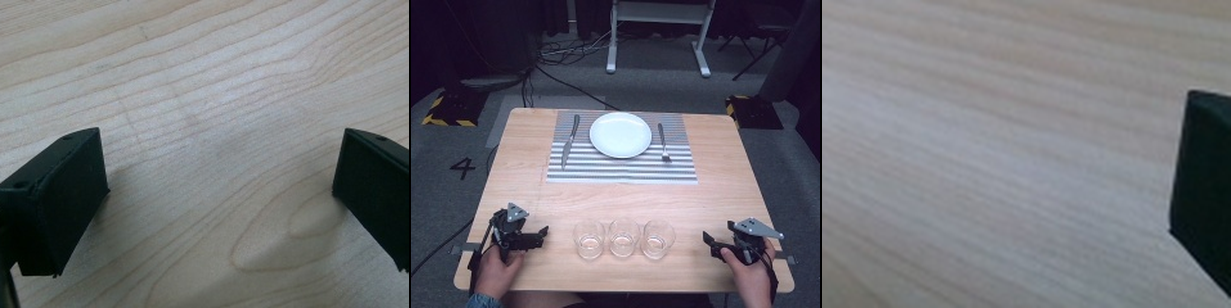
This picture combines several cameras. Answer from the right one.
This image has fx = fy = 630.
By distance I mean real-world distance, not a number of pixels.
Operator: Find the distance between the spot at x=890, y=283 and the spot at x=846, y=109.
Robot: 1.8 in or so.
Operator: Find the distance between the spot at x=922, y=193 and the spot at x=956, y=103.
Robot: 1.0 in or so.
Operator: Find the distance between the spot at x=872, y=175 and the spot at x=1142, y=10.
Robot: 3.5 in or so.
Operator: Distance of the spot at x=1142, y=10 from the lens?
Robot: Roughly 7.1 in from the viewpoint.
